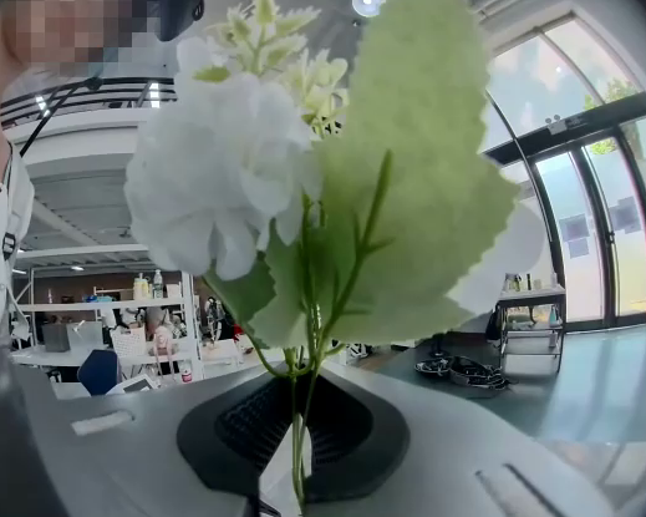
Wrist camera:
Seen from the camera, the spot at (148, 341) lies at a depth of 102 centimeters.
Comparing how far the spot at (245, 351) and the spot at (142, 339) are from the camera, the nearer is the spot at (142, 339).
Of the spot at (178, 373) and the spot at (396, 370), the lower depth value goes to the spot at (178, 373).
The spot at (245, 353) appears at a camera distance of 377 centimeters.
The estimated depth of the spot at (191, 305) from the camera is 117 centimeters.
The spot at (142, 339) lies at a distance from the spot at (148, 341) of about 9 centimeters.
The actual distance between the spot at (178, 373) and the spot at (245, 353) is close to 292 centimeters.
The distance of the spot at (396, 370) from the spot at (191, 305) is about 227 centimeters.
